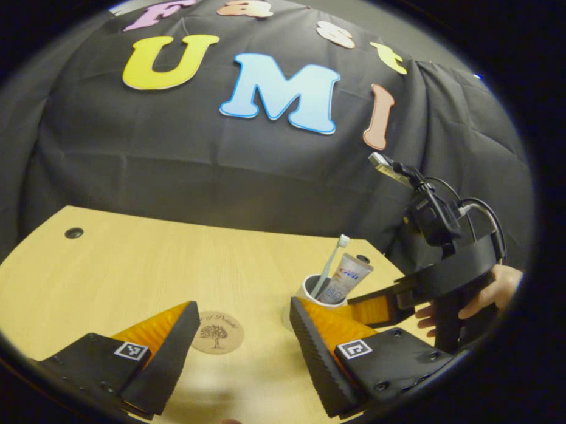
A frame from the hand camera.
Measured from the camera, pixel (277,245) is 0.54 metres away.
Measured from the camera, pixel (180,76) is 0.40 metres away.
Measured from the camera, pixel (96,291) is 0.18 metres away.
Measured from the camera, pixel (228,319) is 0.26 metres away.
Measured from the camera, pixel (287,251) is 0.53 metres away.
